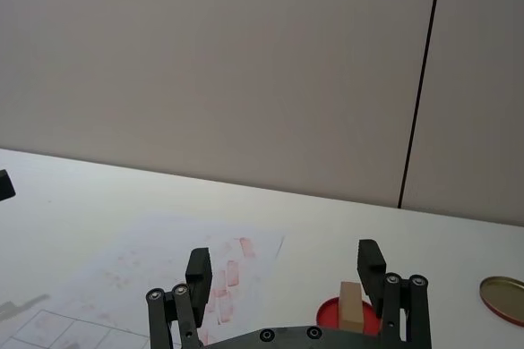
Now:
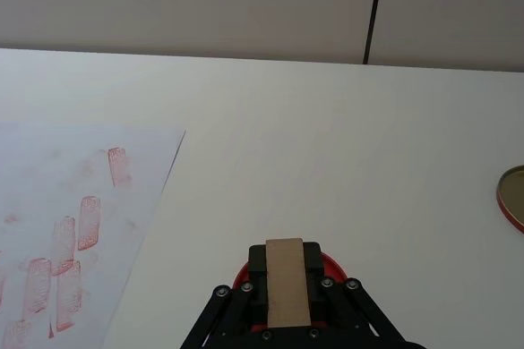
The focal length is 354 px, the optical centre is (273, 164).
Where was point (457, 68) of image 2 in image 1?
[459, 217]
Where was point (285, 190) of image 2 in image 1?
[346, 272]
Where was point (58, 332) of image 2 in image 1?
[222, 323]
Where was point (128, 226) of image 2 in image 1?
[255, 279]
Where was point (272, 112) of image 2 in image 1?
[338, 229]
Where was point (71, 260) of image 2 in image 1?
[225, 290]
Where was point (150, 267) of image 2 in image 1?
[269, 300]
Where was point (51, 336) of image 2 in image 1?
[219, 324]
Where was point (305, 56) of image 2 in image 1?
[359, 199]
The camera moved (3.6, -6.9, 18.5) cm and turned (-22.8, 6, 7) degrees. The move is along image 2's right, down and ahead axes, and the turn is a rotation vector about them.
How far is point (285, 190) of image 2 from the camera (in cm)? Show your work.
In image 1: (346, 272)
Lens distortion: small
With the camera's turn undone = (346, 272) rotated by (22.8, -6, -7) degrees = (309, 121)
Shift in y = 121 - 190 = -69 px
Pixels from centre = 121 - 164 = -43 px
Depth = (focal length * move down - pixels from centre * move ahead) / shift = (354 * (-6.9) - (-43) * 18.5) / (-69) = (-2442.6 - (-795.5)) / (-69) = -1647.1 / (-69) = 23.9 cm
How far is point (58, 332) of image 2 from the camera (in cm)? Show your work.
In image 1: (222, 323)
Lens distortion: small
With the camera's turn undone = (222, 323) rotated by (22.8, -6, -7) degrees = (200, 181)
Shift in y = 181 - 332 = -151 px
Pixels from centre = 181 - 164 = 17 px
Depth = (focal length * move down - pixels from centre * move ahead) / shift = (354 * (-6.9) - 17 * 18.5) / (-151) = (-2442.6 - 314.5) / (-151) = -2757.1 / (-151) = 18.3 cm
